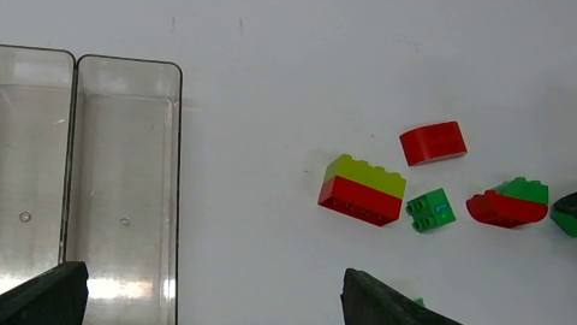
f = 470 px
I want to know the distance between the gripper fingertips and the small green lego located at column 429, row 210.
0.321 m

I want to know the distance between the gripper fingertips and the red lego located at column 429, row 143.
0.357 m

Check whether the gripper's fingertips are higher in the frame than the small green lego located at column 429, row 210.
no

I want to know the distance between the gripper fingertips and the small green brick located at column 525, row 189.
0.397 m

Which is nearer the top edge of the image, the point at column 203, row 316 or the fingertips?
the fingertips

